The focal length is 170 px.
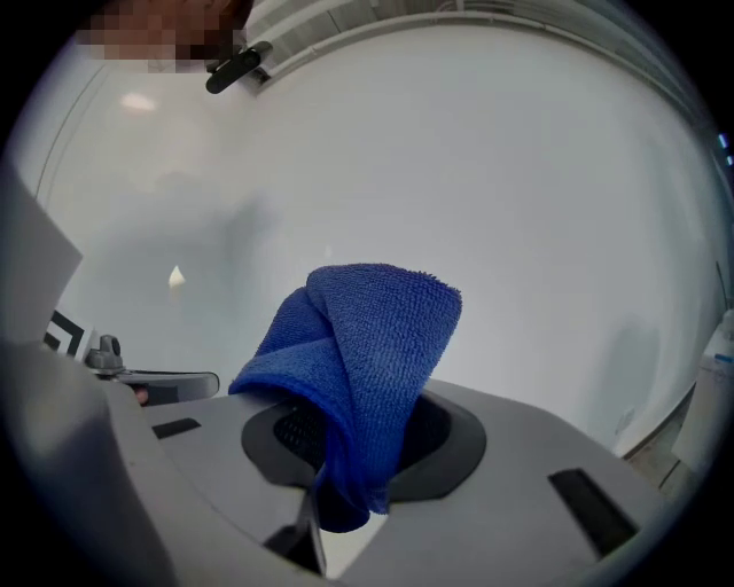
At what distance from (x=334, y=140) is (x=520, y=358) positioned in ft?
2.743

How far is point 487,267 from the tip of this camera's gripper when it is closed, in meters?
0.402

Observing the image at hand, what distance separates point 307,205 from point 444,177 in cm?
39.5

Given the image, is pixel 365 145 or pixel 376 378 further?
pixel 365 145

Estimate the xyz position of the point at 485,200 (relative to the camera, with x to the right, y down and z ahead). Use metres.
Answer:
(0.296, -0.227, 0.357)

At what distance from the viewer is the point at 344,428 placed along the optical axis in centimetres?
7.0

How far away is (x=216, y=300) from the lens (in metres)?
0.570

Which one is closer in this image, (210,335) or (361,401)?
(361,401)

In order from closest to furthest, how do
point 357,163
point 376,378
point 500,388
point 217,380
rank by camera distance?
point 376,378
point 217,380
point 500,388
point 357,163

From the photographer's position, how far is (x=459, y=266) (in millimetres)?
381

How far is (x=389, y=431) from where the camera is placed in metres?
0.070

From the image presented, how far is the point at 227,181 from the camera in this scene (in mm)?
559

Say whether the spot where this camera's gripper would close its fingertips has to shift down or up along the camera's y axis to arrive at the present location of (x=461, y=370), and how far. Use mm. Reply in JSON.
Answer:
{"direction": "down", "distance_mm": 148}

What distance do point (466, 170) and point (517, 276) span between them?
0.997 feet

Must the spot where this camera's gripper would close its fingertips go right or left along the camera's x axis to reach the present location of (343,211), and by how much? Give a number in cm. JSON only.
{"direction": "left", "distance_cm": 6.1}

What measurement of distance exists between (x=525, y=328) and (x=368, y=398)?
468 mm

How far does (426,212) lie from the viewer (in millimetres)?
401

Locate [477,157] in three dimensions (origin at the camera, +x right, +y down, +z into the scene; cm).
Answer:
(29.9, -36.2, 35.5)

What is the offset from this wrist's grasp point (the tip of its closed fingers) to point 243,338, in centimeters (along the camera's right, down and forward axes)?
(-45.1, 12.6, 44.0)

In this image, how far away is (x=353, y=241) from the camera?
45.2 centimetres

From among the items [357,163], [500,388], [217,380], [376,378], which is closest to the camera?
[376,378]

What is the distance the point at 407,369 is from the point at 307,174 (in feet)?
2.008

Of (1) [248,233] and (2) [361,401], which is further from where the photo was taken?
(1) [248,233]

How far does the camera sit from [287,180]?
0.493 meters

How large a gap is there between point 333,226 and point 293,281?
19.8cm

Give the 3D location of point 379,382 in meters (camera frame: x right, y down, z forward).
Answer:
(0.005, 0.039, 0.069)

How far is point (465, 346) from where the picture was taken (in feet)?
1.238
